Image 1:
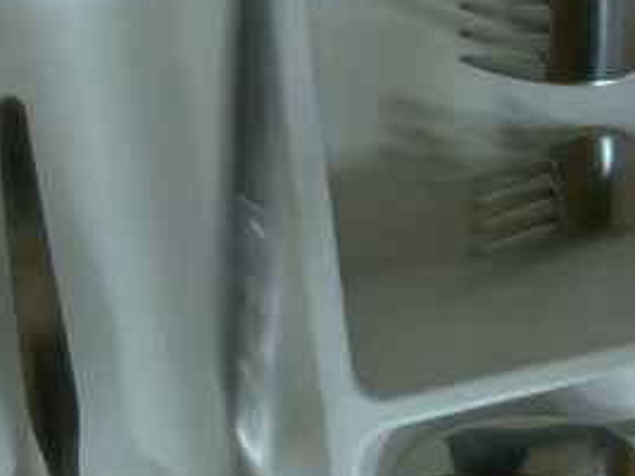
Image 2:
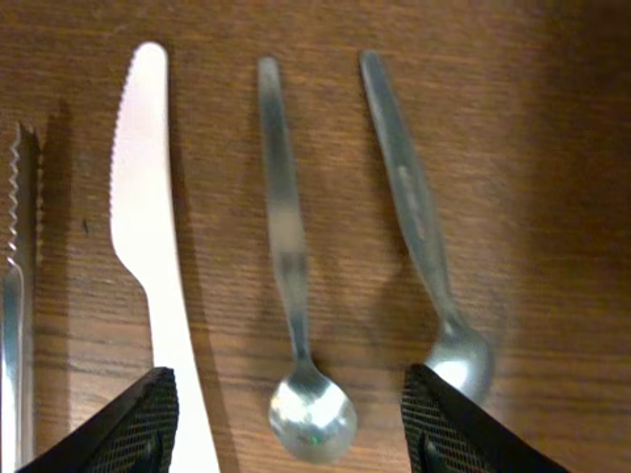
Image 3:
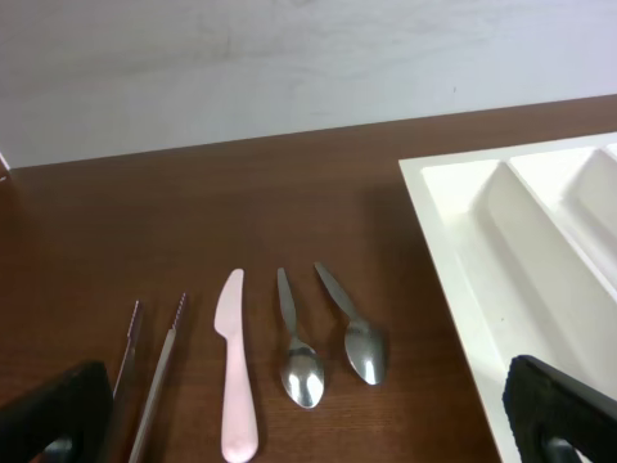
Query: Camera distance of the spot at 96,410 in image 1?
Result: The image puts the spot at 96,410 in image 1 at a depth of 18.1cm.
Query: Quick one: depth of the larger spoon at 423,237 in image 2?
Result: In camera coordinates, the larger spoon at 423,237 in image 2 has a depth of 13.9cm.
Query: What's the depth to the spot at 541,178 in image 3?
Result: The camera is separated from the spot at 541,178 in image 3 by 38.0cm.
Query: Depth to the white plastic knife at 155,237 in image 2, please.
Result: Relative to the camera, the white plastic knife at 155,237 in image 2 sits at a depth of 14.2cm.
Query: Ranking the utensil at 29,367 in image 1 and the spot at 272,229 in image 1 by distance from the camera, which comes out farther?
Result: Of the two, the utensil at 29,367 in image 1 and the spot at 272,229 in image 1, the farther is the utensil at 29,367 in image 1.
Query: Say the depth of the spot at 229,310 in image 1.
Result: The range from the camera to the spot at 229,310 in image 1 is 18.1cm.
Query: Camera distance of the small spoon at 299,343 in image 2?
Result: In camera coordinates, the small spoon at 299,343 in image 2 has a depth of 14.4cm.
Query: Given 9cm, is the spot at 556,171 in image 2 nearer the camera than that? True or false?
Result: false
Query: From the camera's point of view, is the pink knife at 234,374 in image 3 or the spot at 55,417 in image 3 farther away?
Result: Of the two, the spot at 55,417 in image 3 and the pink knife at 234,374 in image 3, the farther is the pink knife at 234,374 in image 3.
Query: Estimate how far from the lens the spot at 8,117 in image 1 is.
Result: The distance from the camera to the spot at 8,117 in image 1 is 16.5cm.
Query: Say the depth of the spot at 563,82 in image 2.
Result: Seen from the camera, the spot at 563,82 in image 2 lies at a depth of 14.1cm.
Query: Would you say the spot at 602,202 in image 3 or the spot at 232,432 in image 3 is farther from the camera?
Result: In terms of distance to the camera, between the spot at 602,202 in image 3 and the spot at 232,432 in image 3 the larger belongs to the spot at 602,202 in image 3.
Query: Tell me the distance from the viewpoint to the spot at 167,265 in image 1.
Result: The camera is separated from the spot at 167,265 in image 1 by 18.0cm.
